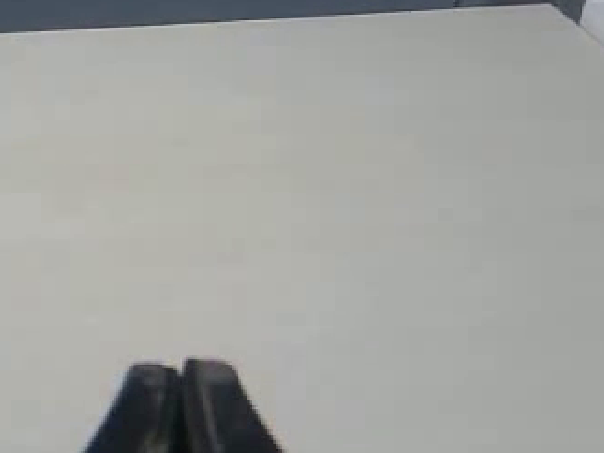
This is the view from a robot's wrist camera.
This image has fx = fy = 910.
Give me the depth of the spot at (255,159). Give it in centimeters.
About 52.1cm.

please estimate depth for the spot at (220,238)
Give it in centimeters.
About 45.9cm.

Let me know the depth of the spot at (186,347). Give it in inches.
About 15.5in.

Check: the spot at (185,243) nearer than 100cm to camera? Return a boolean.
True

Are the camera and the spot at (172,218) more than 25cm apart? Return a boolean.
True

